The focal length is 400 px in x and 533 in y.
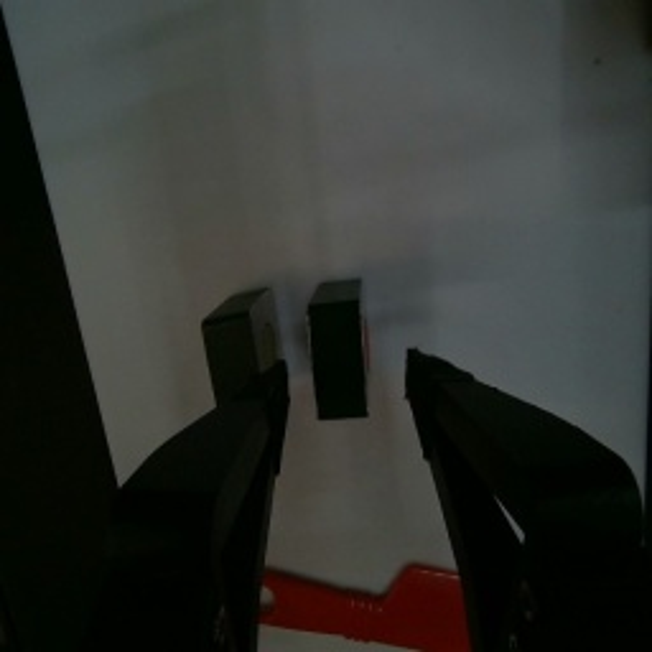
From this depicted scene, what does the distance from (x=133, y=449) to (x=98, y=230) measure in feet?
0.269

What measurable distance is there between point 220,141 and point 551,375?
0.510 ft

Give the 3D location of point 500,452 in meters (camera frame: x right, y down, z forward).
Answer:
(0.035, 0.019, 0.081)

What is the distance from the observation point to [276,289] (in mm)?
172

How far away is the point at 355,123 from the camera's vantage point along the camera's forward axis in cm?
15.6

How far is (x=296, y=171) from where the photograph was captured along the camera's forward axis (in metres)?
0.162

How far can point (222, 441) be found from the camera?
89 mm

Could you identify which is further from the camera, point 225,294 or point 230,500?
point 225,294

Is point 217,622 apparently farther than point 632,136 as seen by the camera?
No

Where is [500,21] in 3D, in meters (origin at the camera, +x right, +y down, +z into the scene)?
(0.061, -0.081, 0.139)

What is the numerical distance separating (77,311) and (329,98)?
0.137m

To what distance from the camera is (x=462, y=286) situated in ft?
0.535

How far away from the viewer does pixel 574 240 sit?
15.3cm

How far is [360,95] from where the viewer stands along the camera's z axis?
153mm

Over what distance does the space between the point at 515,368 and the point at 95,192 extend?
0.625 ft

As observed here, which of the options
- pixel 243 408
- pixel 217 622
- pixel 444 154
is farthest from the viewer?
pixel 444 154

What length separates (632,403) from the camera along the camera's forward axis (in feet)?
0.528

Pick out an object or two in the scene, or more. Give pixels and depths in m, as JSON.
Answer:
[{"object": "white cutting board", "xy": [485, 230], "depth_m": 0.158}]
